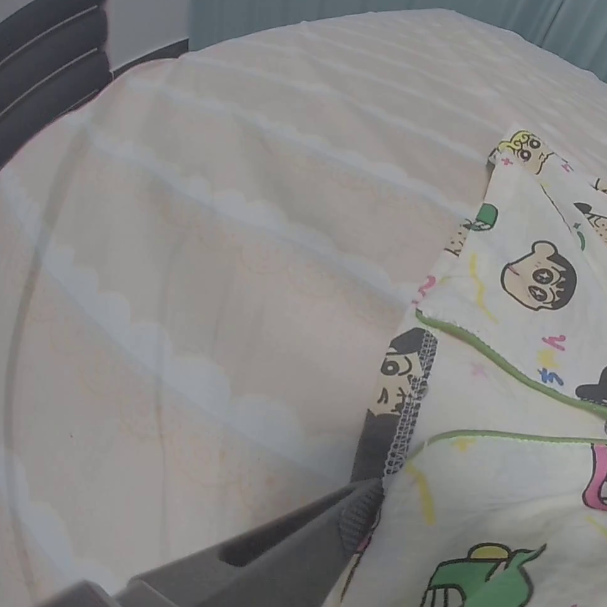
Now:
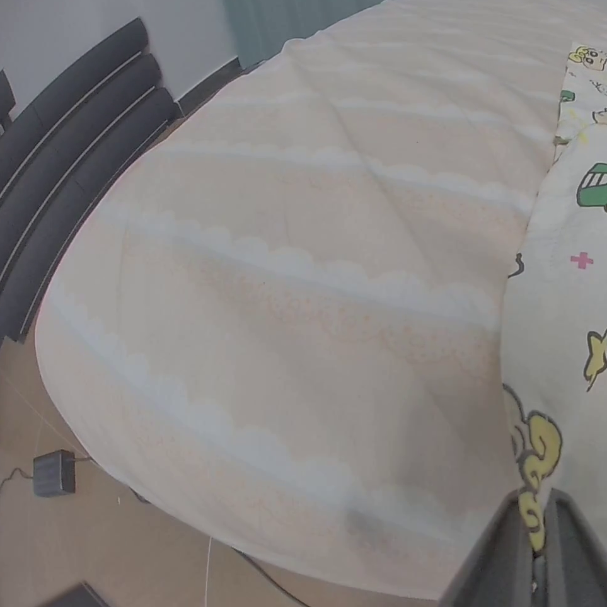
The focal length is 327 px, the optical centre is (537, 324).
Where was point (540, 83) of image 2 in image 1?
[371, 235]
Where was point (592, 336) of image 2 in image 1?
moved
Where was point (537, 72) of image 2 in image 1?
[385, 202]
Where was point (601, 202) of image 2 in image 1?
moved
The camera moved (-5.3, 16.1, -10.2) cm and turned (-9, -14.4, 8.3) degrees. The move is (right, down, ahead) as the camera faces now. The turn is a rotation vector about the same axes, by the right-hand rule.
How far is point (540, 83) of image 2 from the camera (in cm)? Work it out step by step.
In image 1: (371, 235)
Lens distortion: too large to triangulate
Estimated depth: about 25.5 cm
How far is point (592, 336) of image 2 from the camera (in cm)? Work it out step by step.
In image 1: it moved, so can't triangulate
Estimated depth: about 11.5 cm
